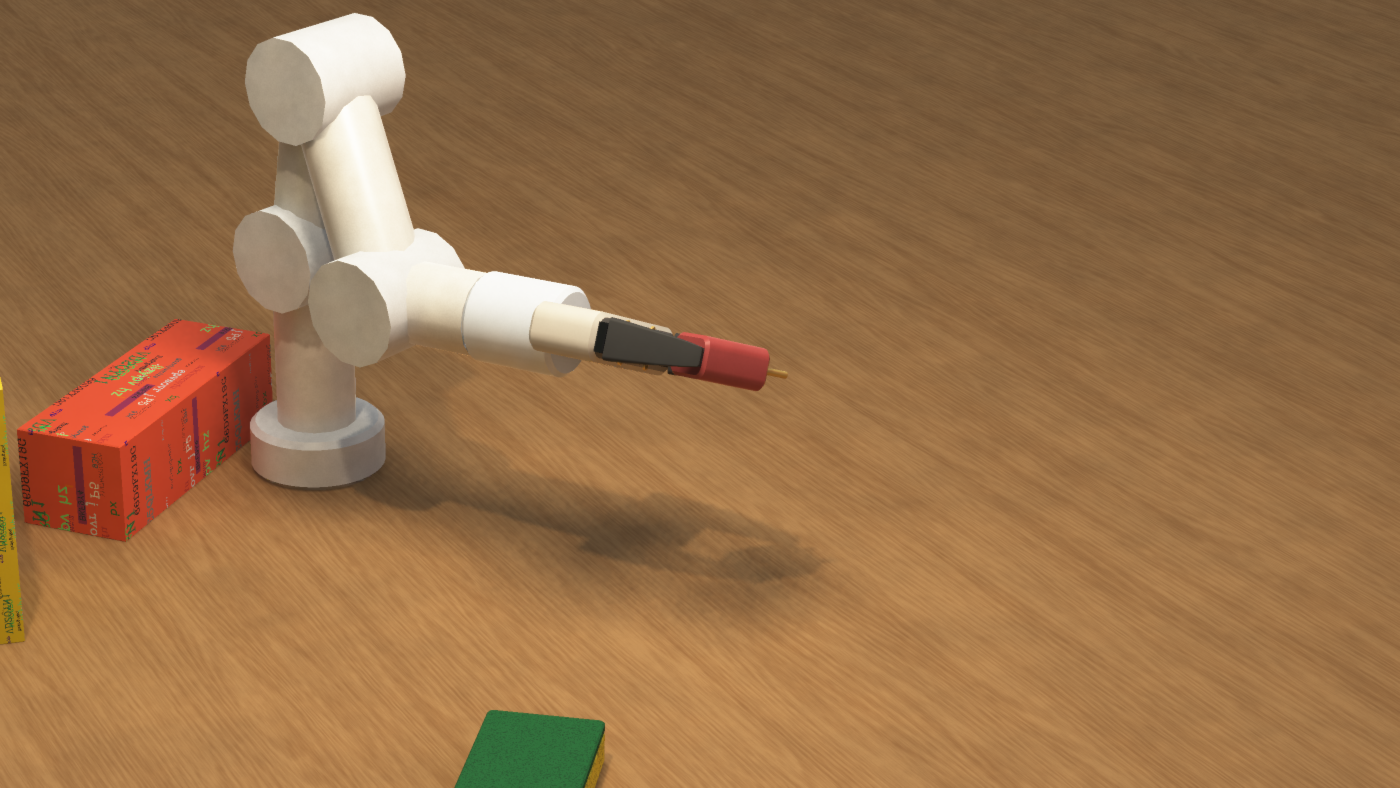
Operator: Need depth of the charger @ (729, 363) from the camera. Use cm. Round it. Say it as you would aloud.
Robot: one hundred fifty-five centimetres
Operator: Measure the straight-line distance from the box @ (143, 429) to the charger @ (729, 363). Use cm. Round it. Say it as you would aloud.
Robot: forty centimetres
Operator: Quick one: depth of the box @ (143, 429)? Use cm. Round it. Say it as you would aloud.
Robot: one hundred seventy centimetres
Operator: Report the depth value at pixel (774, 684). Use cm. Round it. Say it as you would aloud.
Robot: one hundred fifty-five centimetres
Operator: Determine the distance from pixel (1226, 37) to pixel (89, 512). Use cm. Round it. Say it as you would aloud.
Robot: one hundred fifty-six centimetres
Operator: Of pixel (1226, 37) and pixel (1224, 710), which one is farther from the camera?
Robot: pixel (1226, 37)
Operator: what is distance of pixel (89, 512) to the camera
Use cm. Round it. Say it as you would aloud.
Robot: one hundred seventy centimetres
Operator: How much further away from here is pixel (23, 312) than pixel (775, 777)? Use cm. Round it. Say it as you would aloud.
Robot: fifty-nine centimetres
